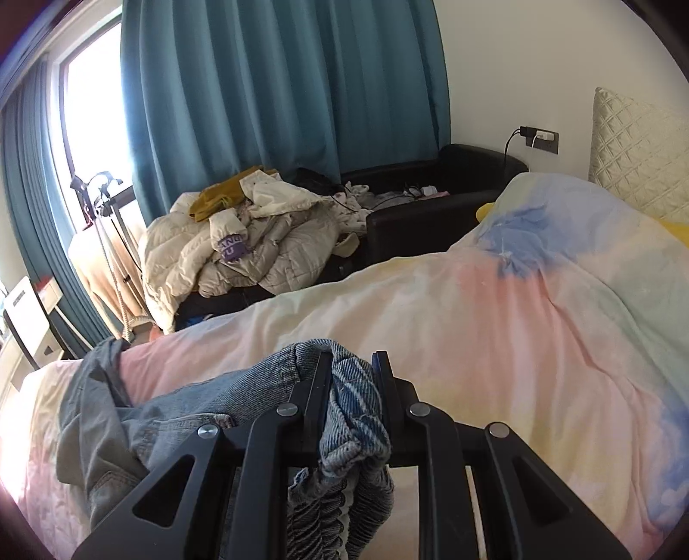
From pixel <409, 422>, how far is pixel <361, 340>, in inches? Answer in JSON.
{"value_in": 11.4}
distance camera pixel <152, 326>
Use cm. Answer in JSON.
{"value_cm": 118.9}
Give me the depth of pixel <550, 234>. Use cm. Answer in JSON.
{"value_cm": 40.2}
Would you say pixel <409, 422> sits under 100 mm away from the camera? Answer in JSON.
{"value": true}
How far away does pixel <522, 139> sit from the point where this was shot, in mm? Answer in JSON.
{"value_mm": 791}
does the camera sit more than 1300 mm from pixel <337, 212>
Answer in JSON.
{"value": false}
